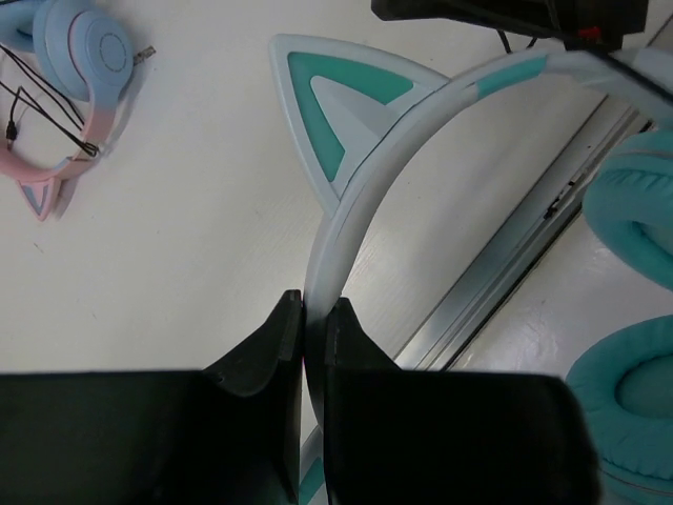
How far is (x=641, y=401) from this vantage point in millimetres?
161

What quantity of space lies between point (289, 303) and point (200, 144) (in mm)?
332

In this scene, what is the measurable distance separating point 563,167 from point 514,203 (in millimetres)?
49

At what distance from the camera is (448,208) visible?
36.2cm

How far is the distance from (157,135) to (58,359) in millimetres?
270

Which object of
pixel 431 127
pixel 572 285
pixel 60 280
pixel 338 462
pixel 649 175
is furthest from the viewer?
pixel 60 280

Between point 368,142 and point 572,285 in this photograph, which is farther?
point 572,285

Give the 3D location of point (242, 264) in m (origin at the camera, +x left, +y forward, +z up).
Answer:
(0.092, 0.404, -0.008)

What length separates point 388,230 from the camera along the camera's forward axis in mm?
374

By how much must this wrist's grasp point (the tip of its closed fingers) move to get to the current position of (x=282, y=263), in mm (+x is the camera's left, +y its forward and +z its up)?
(46, 246, 10)

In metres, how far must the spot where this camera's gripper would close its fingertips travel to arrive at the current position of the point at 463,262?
0.243

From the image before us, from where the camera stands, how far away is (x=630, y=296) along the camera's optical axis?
0.330 meters

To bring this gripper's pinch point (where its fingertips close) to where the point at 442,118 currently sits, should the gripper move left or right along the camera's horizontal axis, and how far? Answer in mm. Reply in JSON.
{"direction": "right", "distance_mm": 36}

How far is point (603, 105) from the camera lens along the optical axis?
0.336 metres

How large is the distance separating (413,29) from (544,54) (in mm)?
287

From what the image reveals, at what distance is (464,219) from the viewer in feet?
1.182

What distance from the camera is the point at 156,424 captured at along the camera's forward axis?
0.102 ft

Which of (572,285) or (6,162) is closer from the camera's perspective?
(572,285)

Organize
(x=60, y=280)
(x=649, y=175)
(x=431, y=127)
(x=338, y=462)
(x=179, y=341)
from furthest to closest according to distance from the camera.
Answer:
(x=60, y=280) → (x=179, y=341) → (x=649, y=175) → (x=431, y=127) → (x=338, y=462)

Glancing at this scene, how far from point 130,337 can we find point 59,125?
0.777 ft

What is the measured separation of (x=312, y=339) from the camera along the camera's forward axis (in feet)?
0.380

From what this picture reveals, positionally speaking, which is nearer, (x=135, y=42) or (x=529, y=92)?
(x=529, y=92)

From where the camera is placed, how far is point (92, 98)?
38.1 centimetres

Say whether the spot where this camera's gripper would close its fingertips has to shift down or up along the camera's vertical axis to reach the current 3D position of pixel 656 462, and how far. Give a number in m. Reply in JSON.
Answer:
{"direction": "down", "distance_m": 0.055}

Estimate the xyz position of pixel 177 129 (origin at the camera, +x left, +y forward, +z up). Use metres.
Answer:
(0.160, 0.413, 0.127)

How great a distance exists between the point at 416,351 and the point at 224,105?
0.297 meters

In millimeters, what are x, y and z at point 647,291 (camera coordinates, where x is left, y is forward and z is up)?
(-249, 327, -29)
